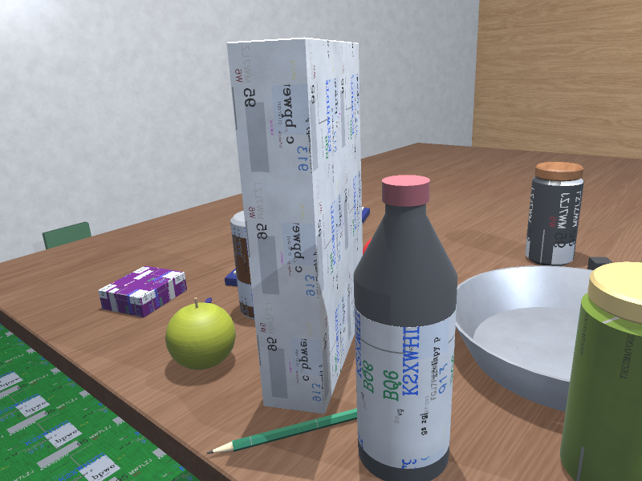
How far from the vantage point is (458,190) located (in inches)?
44.16

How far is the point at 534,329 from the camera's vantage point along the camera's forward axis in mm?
541

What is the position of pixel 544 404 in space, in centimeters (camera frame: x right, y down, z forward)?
(19.0, 13.9, 43.0)

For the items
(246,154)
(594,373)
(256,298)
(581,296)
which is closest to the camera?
(594,373)

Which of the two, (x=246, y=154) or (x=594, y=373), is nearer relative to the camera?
(x=594, y=373)

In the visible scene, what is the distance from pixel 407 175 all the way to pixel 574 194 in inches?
17.20

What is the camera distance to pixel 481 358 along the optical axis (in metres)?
0.457

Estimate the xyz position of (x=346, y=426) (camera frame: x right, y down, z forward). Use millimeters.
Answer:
(21, 154, 418)

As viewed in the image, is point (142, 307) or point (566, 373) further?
point (142, 307)

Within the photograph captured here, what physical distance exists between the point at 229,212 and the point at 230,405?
0.629 metres

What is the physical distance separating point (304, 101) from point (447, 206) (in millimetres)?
712

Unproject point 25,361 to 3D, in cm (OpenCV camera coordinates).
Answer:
(-134.8, 55.4, 230.5)

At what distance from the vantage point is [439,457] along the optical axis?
0.359 m

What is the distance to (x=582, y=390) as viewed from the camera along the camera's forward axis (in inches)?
12.96

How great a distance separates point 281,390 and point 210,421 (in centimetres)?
6.5

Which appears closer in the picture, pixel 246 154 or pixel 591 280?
pixel 591 280

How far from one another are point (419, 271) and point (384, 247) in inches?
1.03

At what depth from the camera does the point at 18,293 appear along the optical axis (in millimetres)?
705

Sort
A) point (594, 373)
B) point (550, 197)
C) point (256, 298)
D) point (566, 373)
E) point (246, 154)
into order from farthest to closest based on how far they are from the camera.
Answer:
point (550, 197) → point (566, 373) → point (256, 298) → point (246, 154) → point (594, 373)

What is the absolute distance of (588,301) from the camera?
0.324 metres

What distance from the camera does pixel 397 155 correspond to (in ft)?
5.103

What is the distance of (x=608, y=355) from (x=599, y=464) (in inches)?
3.13

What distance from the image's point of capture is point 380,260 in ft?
1.044
